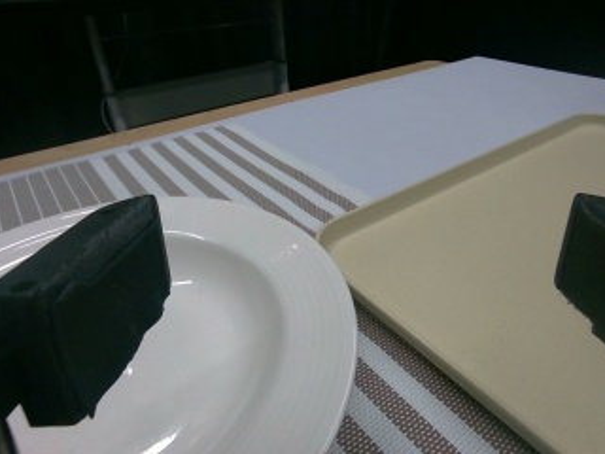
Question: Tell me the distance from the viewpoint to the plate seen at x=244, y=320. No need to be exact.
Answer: Its depth is about 20 cm.

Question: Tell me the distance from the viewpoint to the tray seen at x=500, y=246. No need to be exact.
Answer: Its depth is about 25 cm.

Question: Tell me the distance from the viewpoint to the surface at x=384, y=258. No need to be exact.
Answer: Its depth is about 24 cm.

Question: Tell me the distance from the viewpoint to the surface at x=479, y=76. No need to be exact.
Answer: Its depth is about 61 cm.

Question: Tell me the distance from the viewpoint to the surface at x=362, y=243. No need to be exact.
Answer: Its depth is about 25 cm.

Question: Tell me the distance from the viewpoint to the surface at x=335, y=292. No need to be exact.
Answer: Its depth is about 18 cm.

